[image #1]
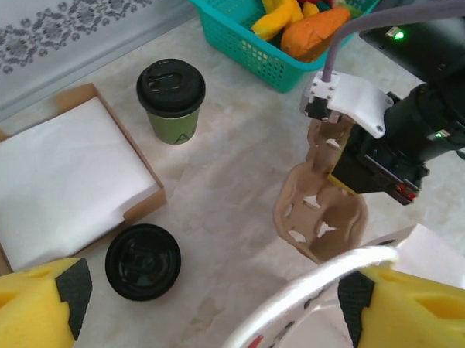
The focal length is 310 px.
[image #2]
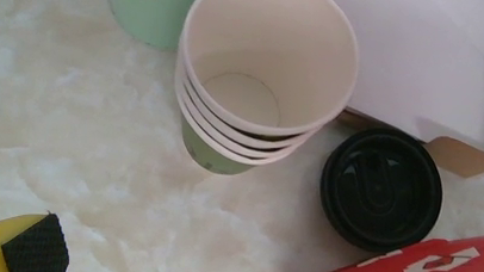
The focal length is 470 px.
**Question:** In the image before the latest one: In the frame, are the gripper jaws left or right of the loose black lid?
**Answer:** Right.

